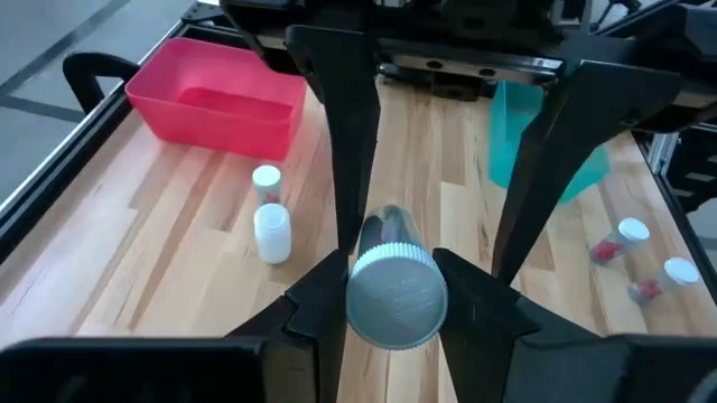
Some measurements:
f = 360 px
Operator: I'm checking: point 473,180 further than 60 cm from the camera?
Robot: No
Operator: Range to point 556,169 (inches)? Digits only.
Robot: 5.0
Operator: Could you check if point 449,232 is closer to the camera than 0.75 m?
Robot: Yes
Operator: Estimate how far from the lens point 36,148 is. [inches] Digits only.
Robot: 59.0
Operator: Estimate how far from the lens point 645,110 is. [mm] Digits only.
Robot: 125
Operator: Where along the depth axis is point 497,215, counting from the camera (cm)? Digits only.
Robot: 44.4
